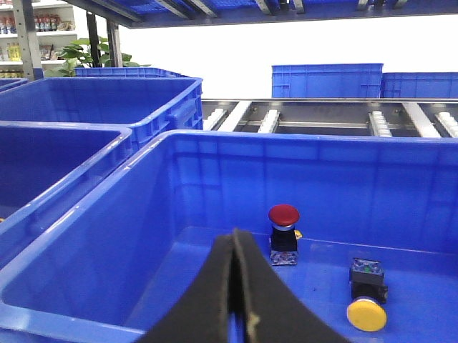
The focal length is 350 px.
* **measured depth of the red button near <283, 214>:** 0.42m
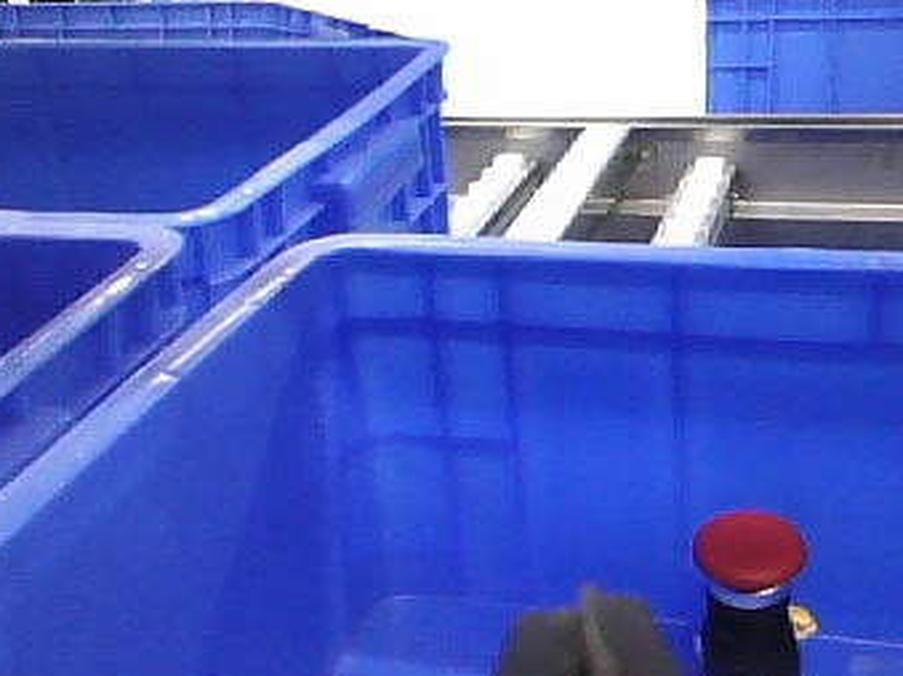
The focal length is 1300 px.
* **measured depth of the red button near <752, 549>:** 0.42m
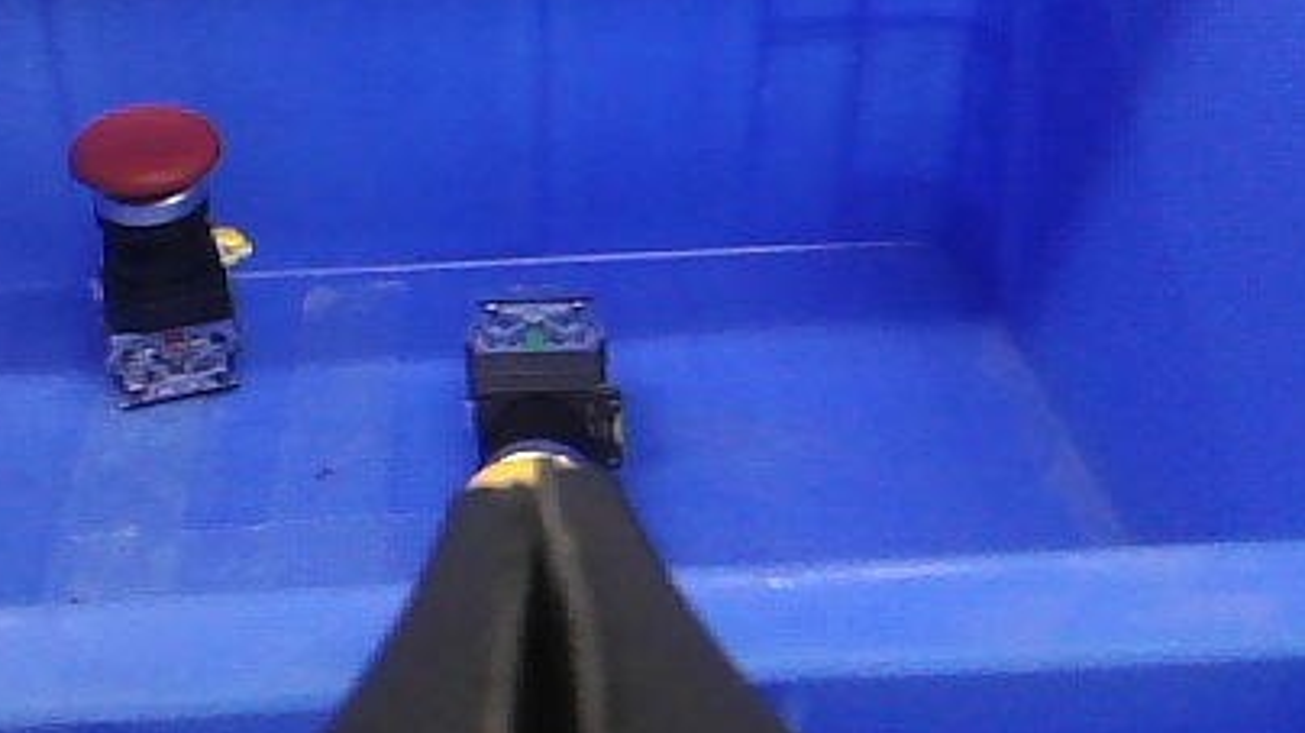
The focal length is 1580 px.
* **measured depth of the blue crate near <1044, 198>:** 0.41m
